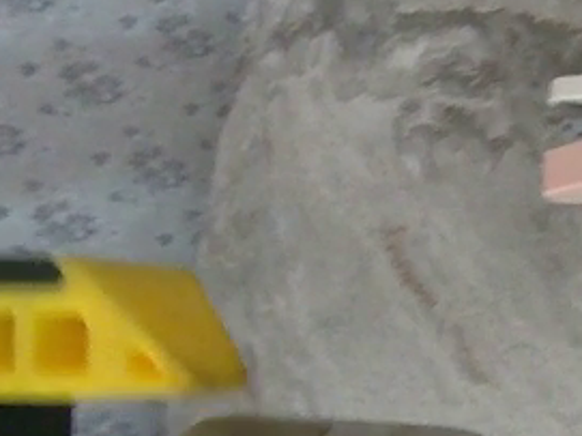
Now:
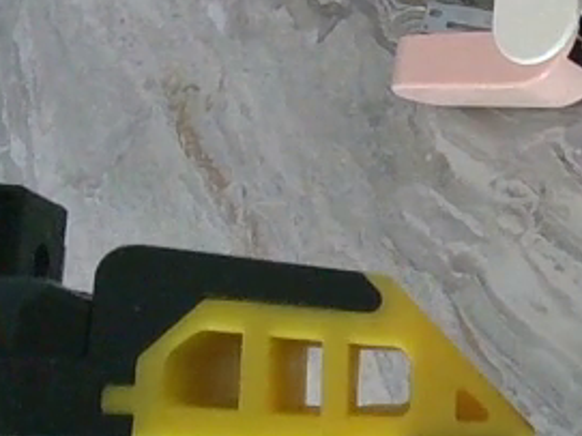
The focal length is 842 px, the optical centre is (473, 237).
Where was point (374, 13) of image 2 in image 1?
[531, 139]
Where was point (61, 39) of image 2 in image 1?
[304, 210]
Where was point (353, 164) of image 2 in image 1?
[528, 266]
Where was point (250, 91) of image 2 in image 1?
[444, 222]
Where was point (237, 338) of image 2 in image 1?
moved
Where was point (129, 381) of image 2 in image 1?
moved
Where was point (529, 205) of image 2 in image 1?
out of view
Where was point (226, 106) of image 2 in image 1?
[428, 238]
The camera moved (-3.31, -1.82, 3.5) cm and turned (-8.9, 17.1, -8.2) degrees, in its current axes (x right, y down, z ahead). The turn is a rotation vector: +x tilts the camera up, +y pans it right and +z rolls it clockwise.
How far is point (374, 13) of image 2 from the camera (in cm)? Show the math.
Same point in image 1: (531, 139)
Lens distortion: small
Without the rotation = (531, 139) rotated by (8.9, -17.1, 8.2) degrees = (299, -10)
Parallax in x = 299 - 374 = -75 px
Pixels from centre = 299 - 473 = -174 px
Depth = (focal length · move right - pixels from centre · move ahead) / parallax = (842 · (-3.31) - (-174) · 3.5) / (-75) = (-2787.02 - (-609)) / (-75) = -2178.02 / (-75) = 29.0 cm
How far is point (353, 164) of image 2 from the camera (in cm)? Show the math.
Same point in image 1: (528, 266)
Lens distortion: small
Without the rotation = (528, 266) rotated by (8.9, -17.1, 8.2) degrees = (278, 122)
Parallax in x = 278 - 353 = -75 px
Pixels from centre = 278 - 473 = -195 px
Depth = (focal length · move right - pixels from centre · move ahead) / parallax = (842 · (-3.31) - (-195) · 3.5) / (-75) = (-2787.02 - (-682.5)) / (-75) = -2104.52 / (-75) = 28.1 cm
